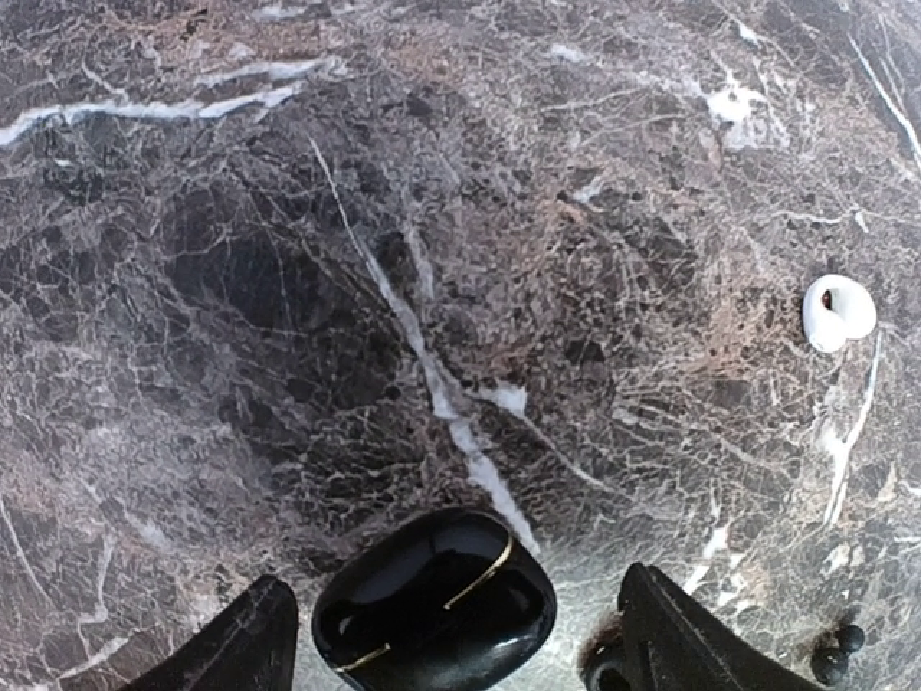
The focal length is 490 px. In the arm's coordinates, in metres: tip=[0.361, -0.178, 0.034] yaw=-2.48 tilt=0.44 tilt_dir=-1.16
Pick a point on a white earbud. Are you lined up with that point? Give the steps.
White earbud: pixel (839, 310)
Where the gripper would land: (460, 608)
Error right in the image ≈ 0.120 m
Error up in the image ≈ 0.063 m
Image right, in the arm's axes = (cos(yaw), sin(yaw)) = (cos(-2.48), sin(-2.48)) = (-0.789, -0.614)
Image up, in the arm's axes = (-sin(yaw), cos(yaw)) = (0.614, -0.789)
Move = error right × image right + error up × image up = 0.120 × (-0.789, -0.614) + 0.063 × (0.614, -0.789) = (-0.056, -0.123) m
Goal = tip + move = (0.361, -0.178) + (-0.056, -0.123) = (0.305, -0.301) m
Distance to move = √((-0.056)² + (-0.123)²) = 0.135 m
Lined up (within 0.02 m)? 0.135 ≥ 0.02, so no
